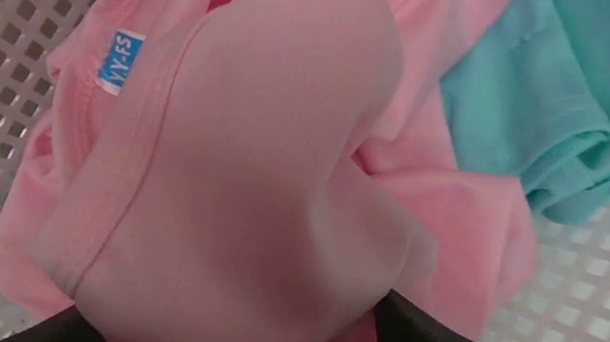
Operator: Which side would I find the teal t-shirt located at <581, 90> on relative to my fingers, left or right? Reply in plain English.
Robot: Right, no doubt.
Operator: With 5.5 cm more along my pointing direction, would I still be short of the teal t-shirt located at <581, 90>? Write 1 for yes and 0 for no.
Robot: 1
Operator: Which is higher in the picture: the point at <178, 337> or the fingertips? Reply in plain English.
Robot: In the picture, the fingertips appear higher than the point at <178, 337>.
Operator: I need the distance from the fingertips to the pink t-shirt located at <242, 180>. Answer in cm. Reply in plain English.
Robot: Close to 5.1 cm.
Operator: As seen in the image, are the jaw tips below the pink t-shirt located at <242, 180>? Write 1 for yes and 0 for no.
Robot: 1.
